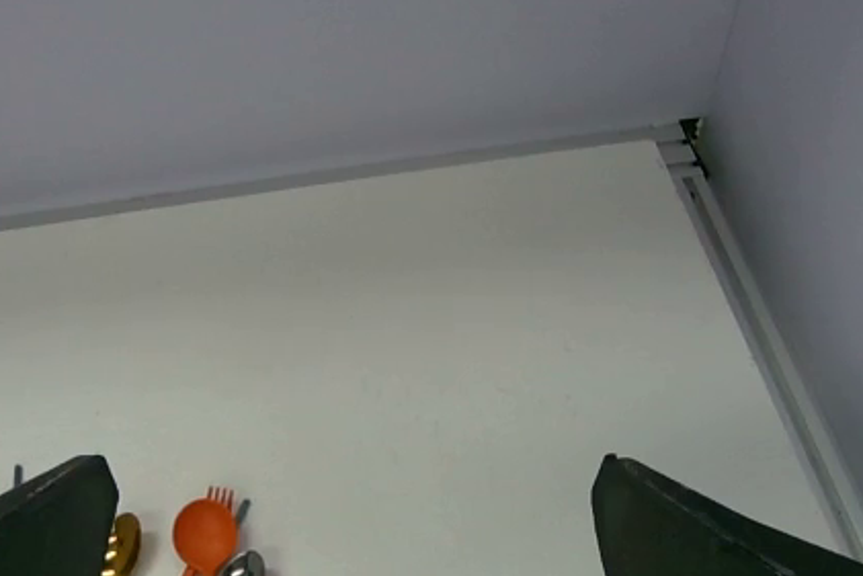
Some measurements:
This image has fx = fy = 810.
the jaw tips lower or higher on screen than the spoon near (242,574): higher
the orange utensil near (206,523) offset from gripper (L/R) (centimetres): 9.2 to the left
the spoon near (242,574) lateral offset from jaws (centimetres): 6.5 to the left
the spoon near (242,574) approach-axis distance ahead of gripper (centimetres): 14.1
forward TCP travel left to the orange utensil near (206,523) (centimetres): 17.9
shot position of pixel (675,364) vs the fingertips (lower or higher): higher
